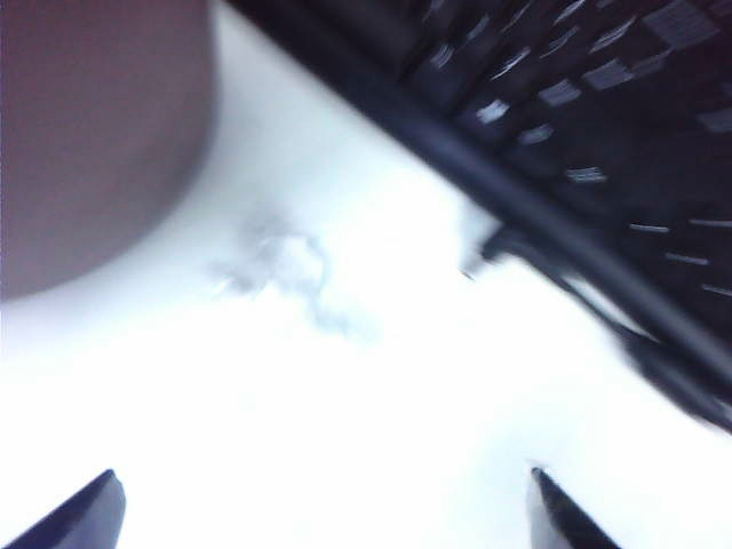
Operator: The blurred paper ball near column 286, row 269 — depth in millimetres?
Robot: 196 mm
Operator: Would you say the keyboard near column 595, row 126 sits under 400 mm away from the camera?
Robot: Yes
Operator: Report the depth value at the point at column 482, row 477. In millimetres, please.
Robot: 193 mm
Operator: How far is the point at column 164, row 225 from where the picture was taken in millimetres?
Robot: 192 mm
Operator: Work out how far the point at column 388, row 392 is from the camera's viewpoint. In millimetres, please.
Robot: 194 mm
Operator: Say the depth of the point at column 416, row 230. In millimetres, please.
Robot: 208 mm
Operator: Camera-to-point at column 667, row 53 range in millimetres?
Robot: 205 mm
